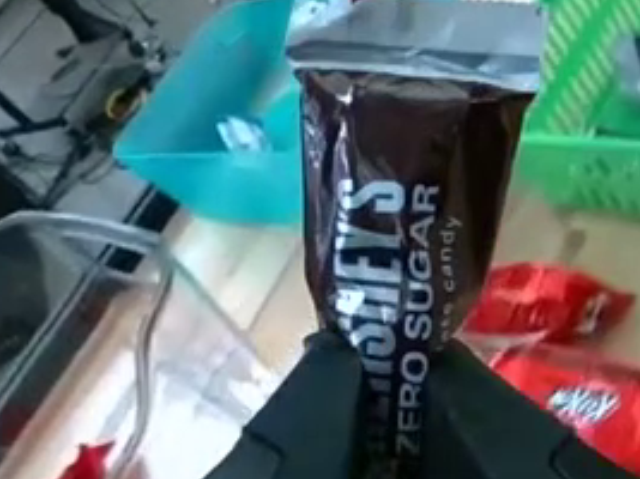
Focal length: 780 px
Q: quick q: point (85, 89) under 5000mm from the cam?
A: yes
Q: What's the 3D distance point (339, 243) to point (269, 295) (mm)? Roughly is fine. Tell me briefly.
A: The 3D distance between point (339, 243) and point (269, 295) comes to 294mm.
Q: am i right that point (435, 51) is further from camera than point (583, 87)
A: no
Q: Depth estimate for point (89, 149), please. Answer in mm. Roughly is fine. Tell me briefly.
A: Seen from the camera, point (89, 149) lies at a depth of 3093mm.
Q: I'm wondering how far point (329, 58) is from point (85, 89). Answer in mm. Roughly is fine. Tell me briefly.
A: Between point (85, 89) and point (329, 58), the distance is 3449mm.
Q: What's the camera depth reading for point (329, 58) (mm)? Roughly is fine. Tell me briefly.
A: The z-distance from the camera to point (329, 58) is 94mm.
Q: how far away is point (435, 51) from point (89, 149)
Answer in mm. Roughly is fine. Tell me briefly.
A: The direct distance between point (89, 149) and point (435, 51) works out to 3159mm.
